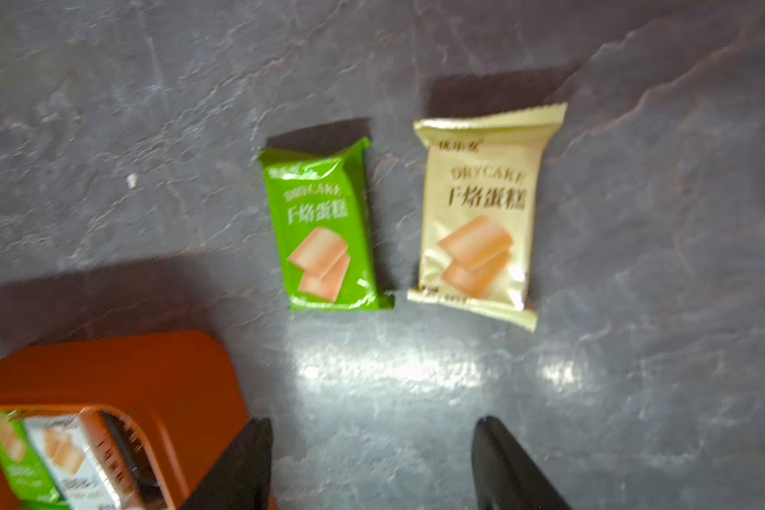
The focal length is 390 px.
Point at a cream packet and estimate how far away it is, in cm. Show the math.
Position in the image: (484, 152)
Edge pixels: (463, 309), (490, 116)
Size in the image = √((490 - 463)² + (309 - 116)²) = 195 px
Real size ≈ 7.3 cm
Distance = focal length × real size / size in the image = 390 × 7.3 / 195 = 14.6 cm
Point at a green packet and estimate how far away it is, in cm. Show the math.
Position in the image: (314, 188)
Edge pixels: (314, 155), (338, 309)
Size in the image = √((338 - 314)² + (309 - 155)²) = 156 px
Real size ≈ 6.6 cm
Distance = focal length × real size / size in the image = 390 × 6.6 / 156 = 16.5 cm
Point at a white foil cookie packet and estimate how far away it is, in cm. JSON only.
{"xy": [74, 444], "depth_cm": 22.8}
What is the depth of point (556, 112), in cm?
14.0
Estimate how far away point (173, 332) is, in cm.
23.2
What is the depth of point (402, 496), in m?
0.217
